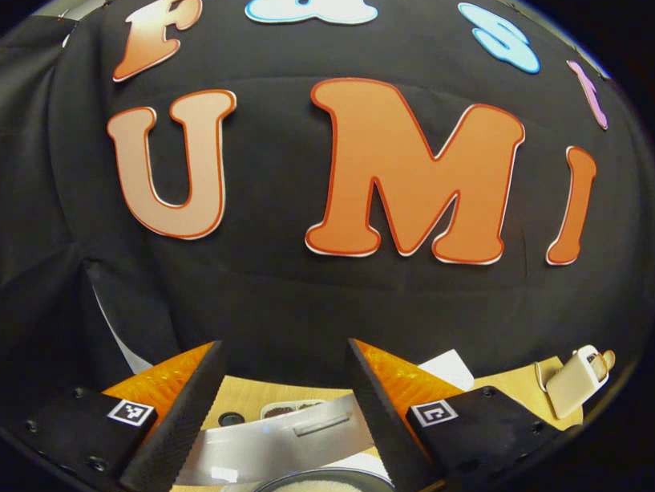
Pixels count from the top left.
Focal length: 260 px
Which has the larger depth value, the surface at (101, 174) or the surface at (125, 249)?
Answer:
the surface at (125, 249)
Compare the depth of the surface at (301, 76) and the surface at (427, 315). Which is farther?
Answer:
the surface at (427, 315)
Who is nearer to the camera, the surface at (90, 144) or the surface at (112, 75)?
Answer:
the surface at (112, 75)
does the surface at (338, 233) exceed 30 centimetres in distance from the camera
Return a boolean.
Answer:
true
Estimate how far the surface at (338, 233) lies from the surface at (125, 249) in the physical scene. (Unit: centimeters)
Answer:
56.5 centimetres
